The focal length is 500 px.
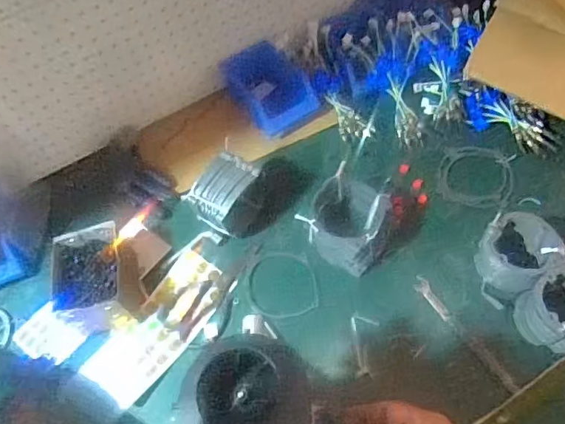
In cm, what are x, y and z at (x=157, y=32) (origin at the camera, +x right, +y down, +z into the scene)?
(-21.6, -31.1, 87.0)

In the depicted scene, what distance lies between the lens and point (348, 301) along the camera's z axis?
770 mm

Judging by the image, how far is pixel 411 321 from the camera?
746 mm

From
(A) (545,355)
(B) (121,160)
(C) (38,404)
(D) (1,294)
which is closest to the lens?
(C) (38,404)

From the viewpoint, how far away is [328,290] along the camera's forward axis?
30.96 inches

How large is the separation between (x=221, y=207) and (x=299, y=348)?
24.1 centimetres

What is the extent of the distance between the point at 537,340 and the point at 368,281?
246 millimetres

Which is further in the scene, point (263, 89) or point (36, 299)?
point (263, 89)

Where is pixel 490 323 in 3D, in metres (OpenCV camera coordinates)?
(0.301, 0.161, 0.727)

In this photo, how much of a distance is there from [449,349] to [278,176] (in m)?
0.387

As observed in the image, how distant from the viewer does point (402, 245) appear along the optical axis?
31.43 inches

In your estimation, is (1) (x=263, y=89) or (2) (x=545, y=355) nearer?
(2) (x=545, y=355)

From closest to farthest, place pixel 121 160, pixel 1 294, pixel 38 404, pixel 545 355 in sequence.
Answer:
pixel 38 404
pixel 545 355
pixel 1 294
pixel 121 160

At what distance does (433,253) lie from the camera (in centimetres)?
79.5

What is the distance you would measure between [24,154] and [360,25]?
666 mm

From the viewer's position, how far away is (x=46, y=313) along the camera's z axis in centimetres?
81.8

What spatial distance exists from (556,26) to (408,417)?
0.856m

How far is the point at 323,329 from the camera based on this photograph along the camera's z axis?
75.4 centimetres

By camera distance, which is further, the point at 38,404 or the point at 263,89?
the point at 263,89

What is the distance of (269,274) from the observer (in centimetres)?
81.4

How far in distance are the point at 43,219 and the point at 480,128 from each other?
0.779 m

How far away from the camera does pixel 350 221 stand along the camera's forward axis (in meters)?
0.831

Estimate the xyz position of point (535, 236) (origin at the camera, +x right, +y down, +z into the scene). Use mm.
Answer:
(372, 36, 737)
